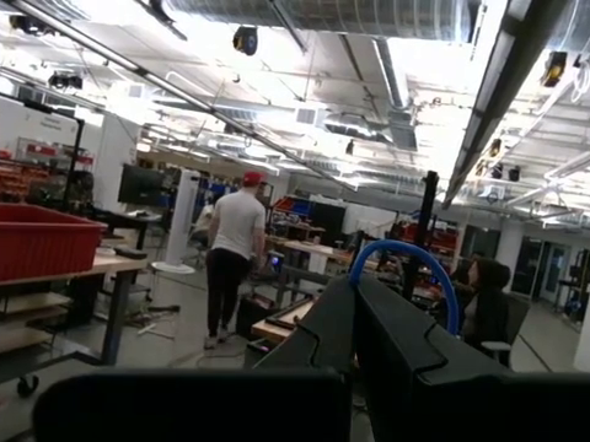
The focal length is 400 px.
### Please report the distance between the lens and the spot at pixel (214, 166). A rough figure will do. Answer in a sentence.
The camera sees the spot at pixel (214, 166) at a depth of 6.0 meters.

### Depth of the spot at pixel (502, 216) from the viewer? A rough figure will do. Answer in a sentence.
The spot at pixel (502, 216) is at a depth of 5.6 meters.

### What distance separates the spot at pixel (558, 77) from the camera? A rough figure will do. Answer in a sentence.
In this image, the depth of the spot at pixel (558, 77) is roughly 3.1 meters.

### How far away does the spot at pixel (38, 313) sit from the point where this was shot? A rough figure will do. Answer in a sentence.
The distance from the camera to the spot at pixel (38, 313) is 2.4 meters.

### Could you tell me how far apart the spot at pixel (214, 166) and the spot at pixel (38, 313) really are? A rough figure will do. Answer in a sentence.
A straight line from the spot at pixel (214, 166) to the spot at pixel (38, 313) would be 3.9 meters long.

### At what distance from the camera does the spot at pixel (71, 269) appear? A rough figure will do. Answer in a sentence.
In camera coordinates, the spot at pixel (71, 269) has a depth of 1.7 meters.

